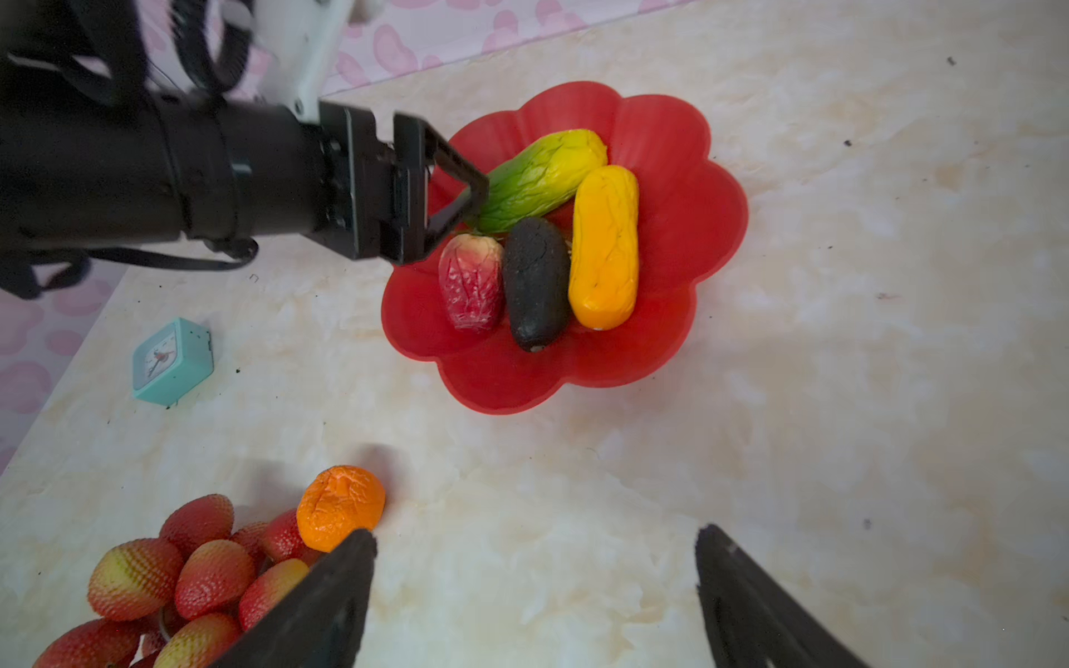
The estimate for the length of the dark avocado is 87 mm.
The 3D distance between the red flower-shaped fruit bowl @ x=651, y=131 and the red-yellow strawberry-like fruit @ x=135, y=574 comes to 404 mm.
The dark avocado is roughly 43 mm across.
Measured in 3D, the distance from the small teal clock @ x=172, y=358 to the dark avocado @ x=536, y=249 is 368 mm.
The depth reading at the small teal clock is 357 mm.
